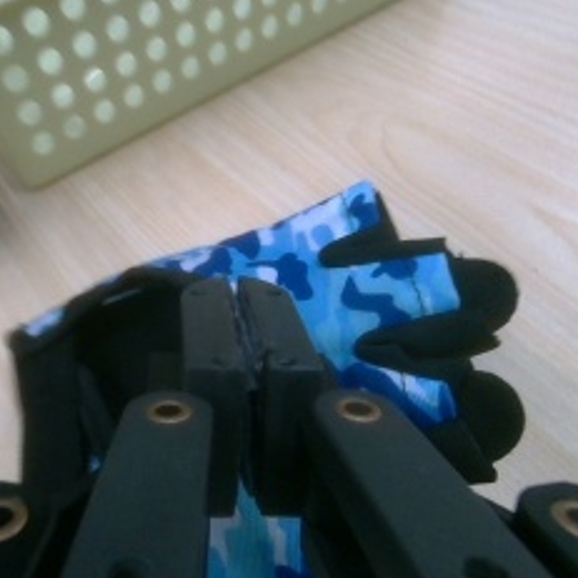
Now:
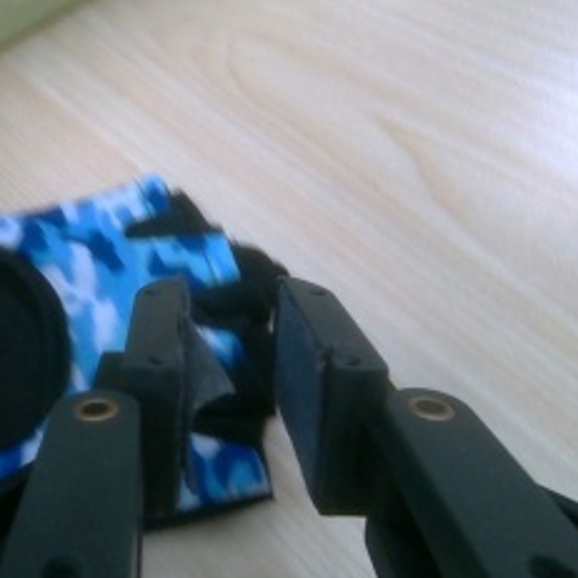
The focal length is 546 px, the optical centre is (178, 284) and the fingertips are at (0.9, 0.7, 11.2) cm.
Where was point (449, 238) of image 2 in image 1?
out of view
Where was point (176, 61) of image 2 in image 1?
[334, 142]
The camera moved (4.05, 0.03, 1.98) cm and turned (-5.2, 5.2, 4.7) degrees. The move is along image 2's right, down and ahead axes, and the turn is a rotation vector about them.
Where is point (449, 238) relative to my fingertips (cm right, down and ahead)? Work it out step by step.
Match in image 1: out of view, so can't triangulate
Estimated depth ≈ 15.6 cm
Right of the camera = (x - centre x) * depth / focal length = (449 - 178) * 15.6 / 546 = 7.7 cm
Down from the camera = (y - centre y) * depth / focal length = (238 - 284) * 15.6 / 546 = -1.3 cm
Offset = (right, down, depth) - fingertips = (7.7, -1.3, 15.6) - (0.9, 0.7, 11.2) = (6.8, -2.0, 4.4) cm
Between the fingers? no
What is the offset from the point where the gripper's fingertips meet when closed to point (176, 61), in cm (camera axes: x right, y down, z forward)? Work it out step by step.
Match in image 1: (334, 142)
Lens distortion: small
Without the rotation = (334, 142) rotated by (5.2, -5.2, -4.7) degrees = (271, 81)
Shift in x = 271 - 176 = 95 px
Pixels from centre = 271 - 178 = 93 px
Depth = (focal length * move right - pixels from centre * move ahead) / shift = (546 * 4.05 - 93 * 1.98) / 95 = (2211.3 - 184.14) / 95 = 2027.16 / 95 = 21.3 cm
Right of the camera = (x - centre x) * depth / focal length = (176 - 178) * 21.3 / 546 = -0.1 cm
Down from the camera = (y - centre y) * depth / focal length = (61 - 284) * 21.3 / 546 = -8.7 cm
Offset = (right, down, depth) - fingertips = (-0.1, -8.7, 21.3) - (0.9, 0.7, 11.2) = (-1.0, -9.4, 10.1) cm
Between the fingers? no
